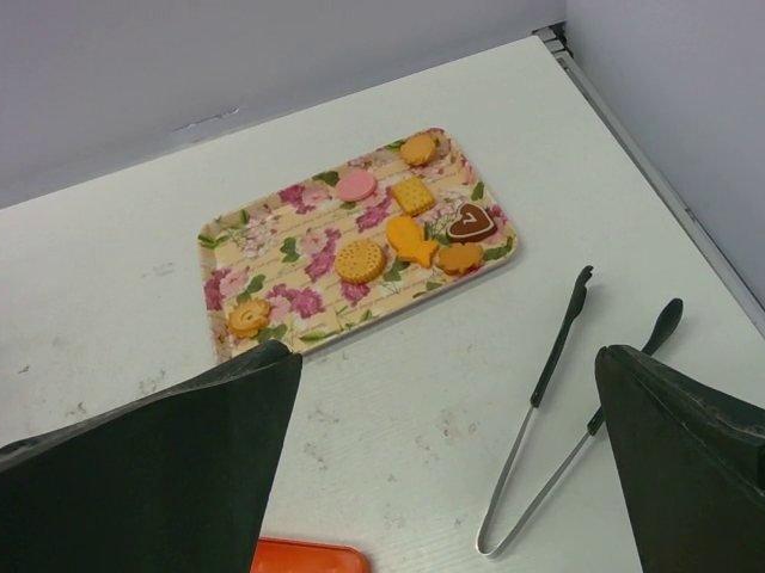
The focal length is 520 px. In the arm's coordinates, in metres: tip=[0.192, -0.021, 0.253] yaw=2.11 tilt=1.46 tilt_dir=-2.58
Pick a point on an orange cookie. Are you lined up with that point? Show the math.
Orange cookie: at (460, 257)
Going straight down, the gripper lands at: (514, 515)
Error right in the image ≈ -0.034 m
Error up in the image ≈ 0.221 m
Image right, in the arm's axes = (cos(yaw), sin(yaw)) = (cos(2.11), sin(2.11)) = (-0.513, 0.858)
Image up, in the arm's axes = (-sin(yaw), cos(yaw)) = (-0.858, -0.513)
Move = error right × image right + error up × image up = -0.034 × (-0.513, 0.858) + 0.221 × (-0.858, -0.513) = (-0.172, -0.143) m
Goal = tip + move = (0.192, -0.021) + (-0.172, -0.143) = (0.020, -0.164) m
Distance to move = √((-0.172)² + (-0.143)²) = 0.224 m
Lined up (within 0.02 m)? 0.224 ≥ 0.02, so no
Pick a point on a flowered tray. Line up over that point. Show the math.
Flowered tray: at (270, 244)
Going straight down, the gripper lands at: (514, 515)
Error right in the image ≈ -0.240 m
Error up in the image ≈ 0.274 m
Image right, in the arm's axes = (cos(yaw), sin(yaw)) = (cos(2.11), sin(2.11)) = (-0.513, 0.858)
Image up, in the arm's axes = (-sin(yaw), cos(yaw)) = (-0.858, -0.513)
Move = error right × image right + error up × image up = -0.240 × (-0.513, 0.858) + 0.274 × (-0.858, -0.513) = (-0.112, -0.346) m
Goal = tip + move = (0.192, -0.021) + (-0.112, -0.346) = (0.080, -0.367) m
Distance to move = √((-0.112)² + (-0.346)²) = 0.364 m
Lined up to begin with (within 0.02 m)? 0.364 ≥ 0.02, so no
